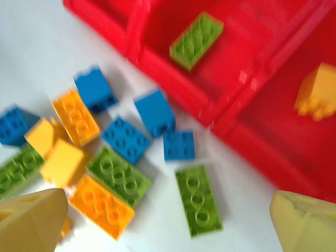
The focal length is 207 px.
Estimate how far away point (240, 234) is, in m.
0.208
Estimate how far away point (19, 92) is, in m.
0.264
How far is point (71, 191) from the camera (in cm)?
22.7
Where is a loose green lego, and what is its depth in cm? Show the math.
Pixel: (199, 200)
Edge pixels: (189, 168), (207, 232)
Span in pixels = sqrt((207 - 189)^2 + (232 - 168)^2) = 66 px
Actual span: about 6.1 cm
Distance = focal length * actual span / span in pixels = 207 * 6.1 / 66 = 19.1 cm
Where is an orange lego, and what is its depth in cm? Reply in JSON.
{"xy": [315, 96], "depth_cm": 20.5}
